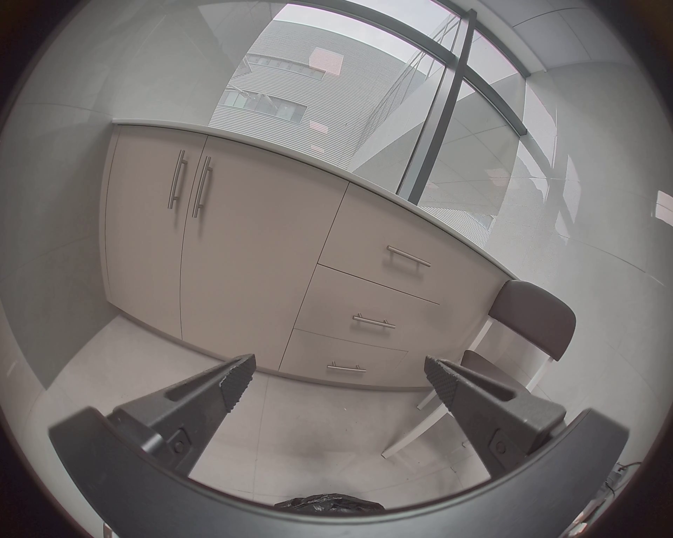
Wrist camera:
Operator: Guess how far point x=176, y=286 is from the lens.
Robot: Around 437 millimeters.
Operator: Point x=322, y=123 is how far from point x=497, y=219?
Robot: Around 1402 millimeters.
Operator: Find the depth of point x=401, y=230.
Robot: Around 464 millimeters.
